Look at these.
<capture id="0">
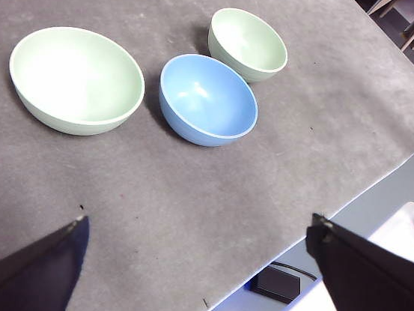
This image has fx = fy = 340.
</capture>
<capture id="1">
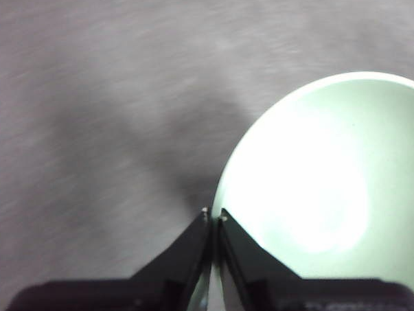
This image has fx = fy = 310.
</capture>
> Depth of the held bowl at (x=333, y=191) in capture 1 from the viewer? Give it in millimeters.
~170 mm
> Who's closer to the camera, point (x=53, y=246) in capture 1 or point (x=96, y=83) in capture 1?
point (x=53, y=246) in capture 1
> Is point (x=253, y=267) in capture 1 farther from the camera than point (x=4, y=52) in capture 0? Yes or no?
no
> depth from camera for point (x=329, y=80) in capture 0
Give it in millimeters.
~691 mm
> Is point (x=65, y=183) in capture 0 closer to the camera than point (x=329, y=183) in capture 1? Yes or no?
no
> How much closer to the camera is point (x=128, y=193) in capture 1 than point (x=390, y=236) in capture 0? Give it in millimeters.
209 mm
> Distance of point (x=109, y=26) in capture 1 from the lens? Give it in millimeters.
~393 mm
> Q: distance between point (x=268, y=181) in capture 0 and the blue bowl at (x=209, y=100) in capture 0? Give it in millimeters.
~145 mm
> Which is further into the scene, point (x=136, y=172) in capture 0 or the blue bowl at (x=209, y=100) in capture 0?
the blue bowl at (x=209, y=100) in capture 0
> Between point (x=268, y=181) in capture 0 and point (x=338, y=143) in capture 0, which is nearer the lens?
point (x=268, y=181) in capture 0
